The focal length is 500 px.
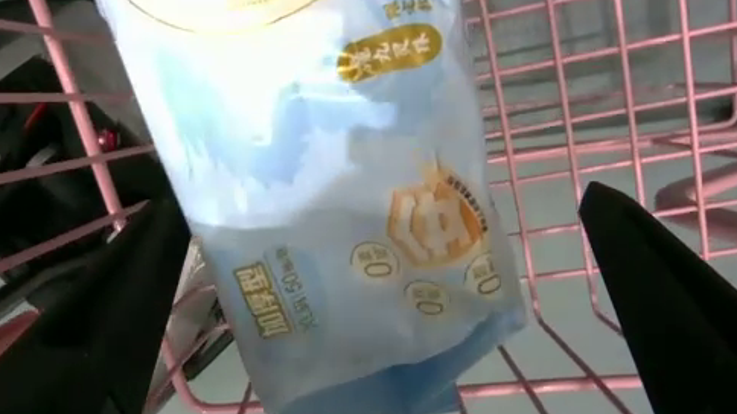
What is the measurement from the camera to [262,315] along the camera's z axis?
10.7 centimetres

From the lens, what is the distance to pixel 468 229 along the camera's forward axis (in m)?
0.103

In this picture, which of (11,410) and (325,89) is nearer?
(11,410)

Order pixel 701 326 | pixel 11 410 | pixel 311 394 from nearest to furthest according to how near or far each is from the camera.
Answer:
pixel 11 410, pixel 701 326, pixel 311 394

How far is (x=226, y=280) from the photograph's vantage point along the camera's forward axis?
105mm

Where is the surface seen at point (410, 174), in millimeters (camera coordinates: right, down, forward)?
(8, -6, 99)

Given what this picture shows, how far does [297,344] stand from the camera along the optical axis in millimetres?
109

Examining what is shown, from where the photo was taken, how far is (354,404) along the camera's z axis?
114 millimetres

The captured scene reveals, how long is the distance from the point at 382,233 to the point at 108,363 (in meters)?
0.055

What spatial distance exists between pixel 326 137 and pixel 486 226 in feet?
0.124

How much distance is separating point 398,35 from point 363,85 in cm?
1.1

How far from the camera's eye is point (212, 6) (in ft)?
0.300

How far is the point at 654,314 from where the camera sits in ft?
0.326

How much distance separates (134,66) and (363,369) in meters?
0.080

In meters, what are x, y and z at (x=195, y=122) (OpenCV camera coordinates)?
(-0.035, -0.017, 0.098)

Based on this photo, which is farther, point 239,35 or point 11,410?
point 239,35

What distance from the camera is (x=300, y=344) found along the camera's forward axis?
0.109 m

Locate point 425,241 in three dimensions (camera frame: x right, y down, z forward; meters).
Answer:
(0.011, 0.007, 0.102)

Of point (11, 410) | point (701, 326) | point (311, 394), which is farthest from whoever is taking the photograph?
point (311, 394)

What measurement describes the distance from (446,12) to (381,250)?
1.88 inches

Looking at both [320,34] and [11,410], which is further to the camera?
[320,34]

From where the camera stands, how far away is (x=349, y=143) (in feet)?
0.318
